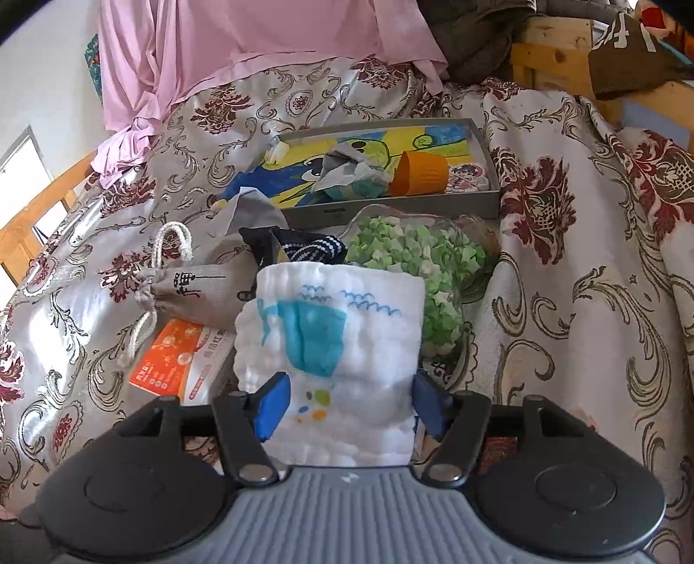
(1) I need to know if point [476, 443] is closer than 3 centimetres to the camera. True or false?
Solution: false
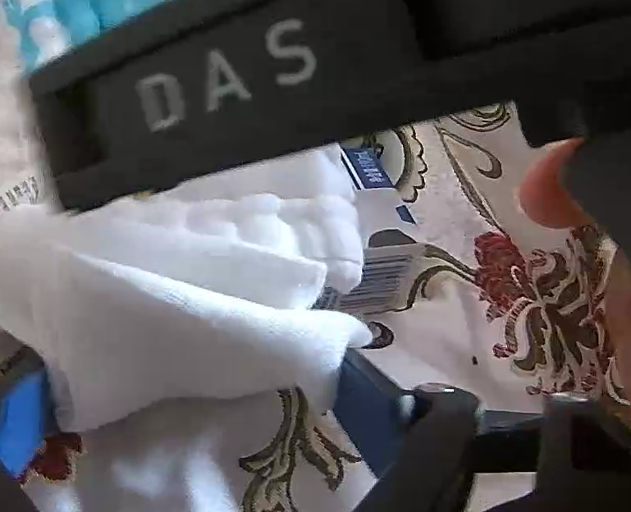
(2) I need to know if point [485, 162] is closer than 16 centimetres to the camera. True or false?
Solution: false
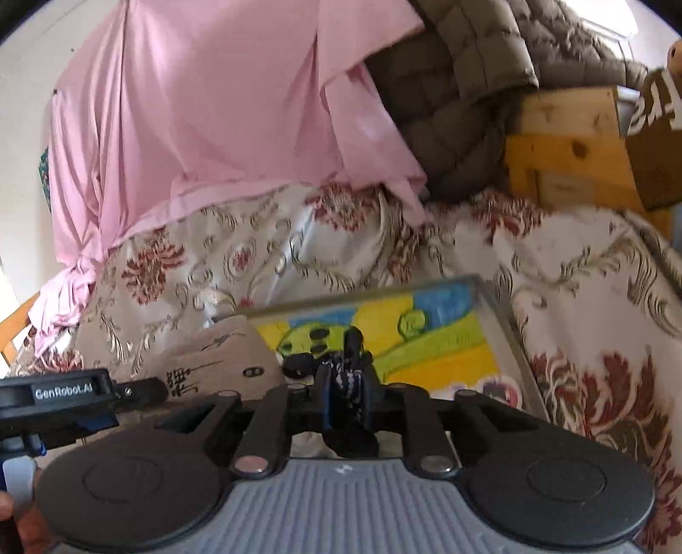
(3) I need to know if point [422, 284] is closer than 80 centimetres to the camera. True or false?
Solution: true
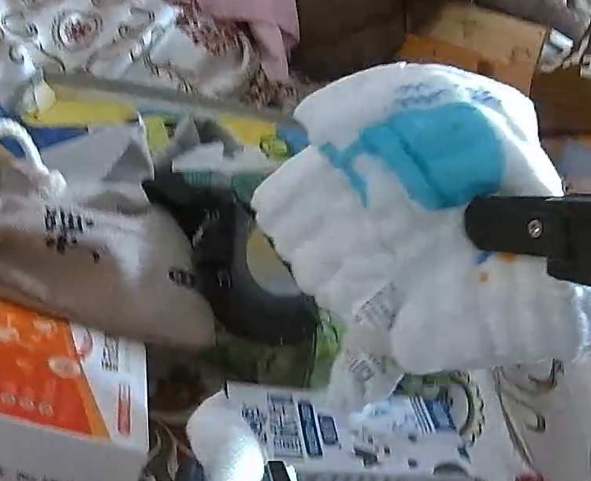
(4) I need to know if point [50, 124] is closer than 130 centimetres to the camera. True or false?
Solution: true
